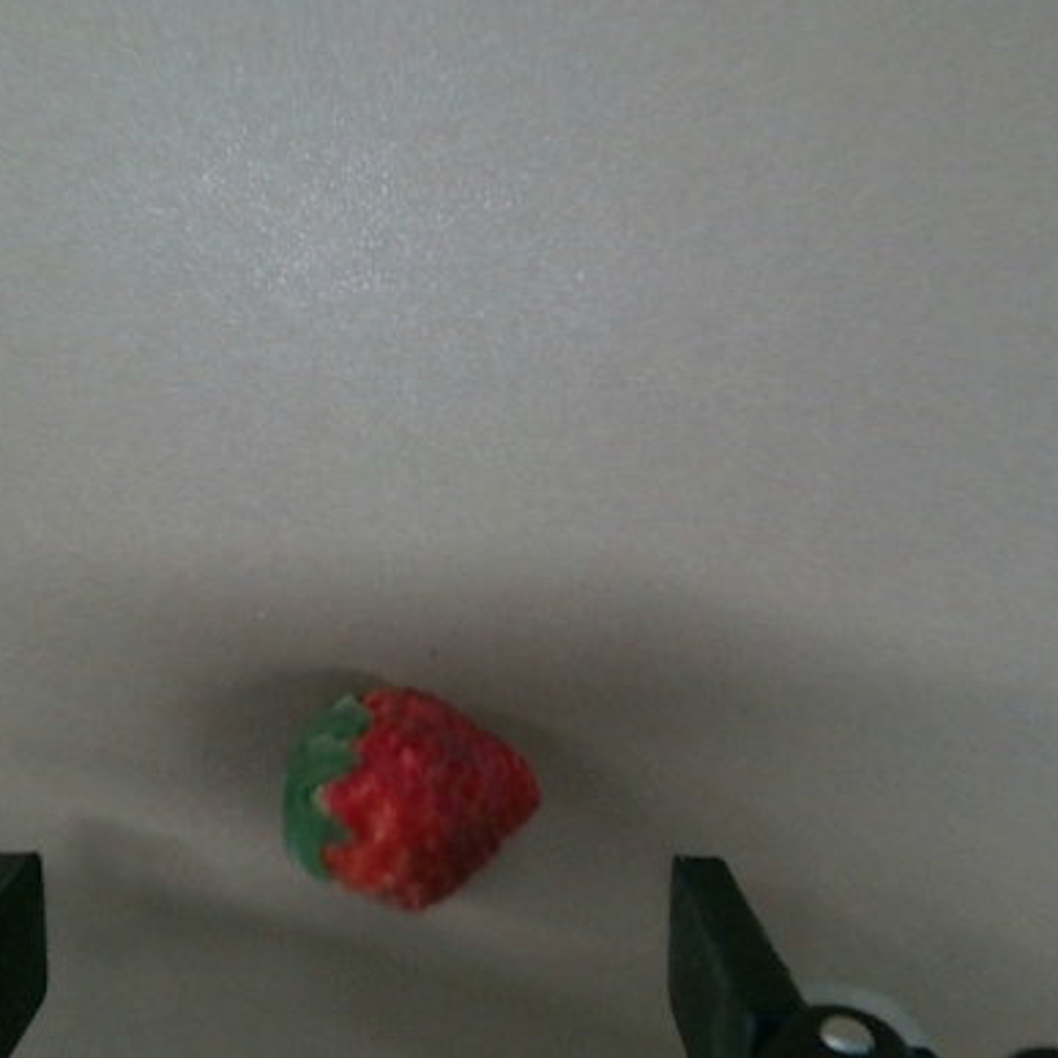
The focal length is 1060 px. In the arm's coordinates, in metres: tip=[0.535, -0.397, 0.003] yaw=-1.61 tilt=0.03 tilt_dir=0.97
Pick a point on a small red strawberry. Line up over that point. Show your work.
Small red strawberry: pixel (405, 794)
Where the gripper would land: (365, 856)
Gap right in the picture ≈ 0.008 m
Gap up in the picture ≈ 0.020 m
Picture right, in the arm's axes = (cos(yaw), sin(yaw)) = (cos(-1.61), sin(-1.61)) = (-0.039, -0.999)
Picture up, in the arm's axes = (-sin(yaw), cos(yaw)) = (0.999, -0.039)
Move = gap right × picture right + gap up × picture up = 0.008 × (-0.039, -0.999) + 0.020 × (0.999, -0.039) = (0.020, -0.009) m
New position = tip + move = (0.535, -0.397) + (0.020, -0.009) = (0.555, -0.406) m
Distance to move = √(0.020² + (-0.009)²) = 0.022 m
Lined up before the move (within 0.02 m)? 0.022 ≥ 0.02, so no
